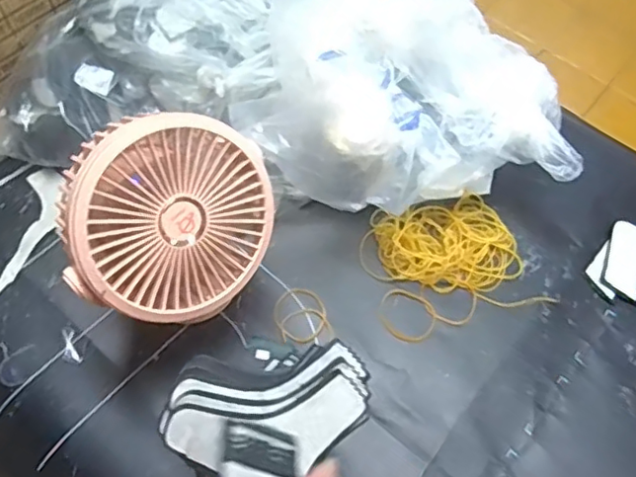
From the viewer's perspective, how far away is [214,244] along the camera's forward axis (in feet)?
1.303

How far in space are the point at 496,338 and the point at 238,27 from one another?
0.328m

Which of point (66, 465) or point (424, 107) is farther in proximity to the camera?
point (424, 107)

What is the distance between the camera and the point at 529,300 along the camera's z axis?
1.560 feet

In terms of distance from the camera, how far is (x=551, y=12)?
1.686 metres

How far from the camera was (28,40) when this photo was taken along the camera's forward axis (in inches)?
20.72

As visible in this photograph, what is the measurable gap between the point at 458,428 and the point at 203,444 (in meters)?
0.207

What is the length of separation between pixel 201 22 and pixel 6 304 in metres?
0.270

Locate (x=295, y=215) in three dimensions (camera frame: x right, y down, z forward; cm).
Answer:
(-1.8, -1.9, 51.6)

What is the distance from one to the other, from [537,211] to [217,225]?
0.284m

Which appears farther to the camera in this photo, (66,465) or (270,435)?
(66,465)

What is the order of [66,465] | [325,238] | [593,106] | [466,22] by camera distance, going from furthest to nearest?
[593,106]
[325,238]
[466,22]
[66,465]

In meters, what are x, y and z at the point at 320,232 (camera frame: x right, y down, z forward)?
(0.003, -0.005, 0.511)

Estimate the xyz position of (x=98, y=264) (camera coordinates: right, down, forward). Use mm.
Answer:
(-125, 15, 351)

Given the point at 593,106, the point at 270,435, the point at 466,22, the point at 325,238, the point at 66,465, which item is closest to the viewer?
the point at 270,435

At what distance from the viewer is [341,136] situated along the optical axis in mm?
456

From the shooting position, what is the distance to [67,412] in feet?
1.403

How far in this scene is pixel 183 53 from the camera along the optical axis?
0.497m

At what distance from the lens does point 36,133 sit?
51.1cm

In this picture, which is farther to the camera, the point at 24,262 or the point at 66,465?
the point at 24,262

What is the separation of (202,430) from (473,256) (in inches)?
10.79

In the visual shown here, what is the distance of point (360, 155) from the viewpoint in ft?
1.518

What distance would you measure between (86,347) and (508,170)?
0.378 meters
